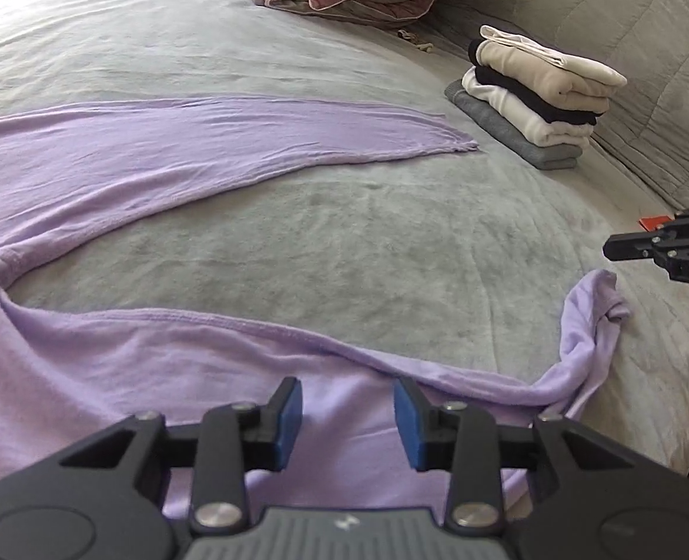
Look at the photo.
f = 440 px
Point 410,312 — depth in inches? 9.6 inches, roughly.
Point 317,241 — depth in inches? 10.4 inches, roughly.
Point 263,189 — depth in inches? 11.3 inches, roughly.
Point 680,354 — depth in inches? 12.3 inches, roughly.
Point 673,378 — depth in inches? 11.1 inches, roughly.
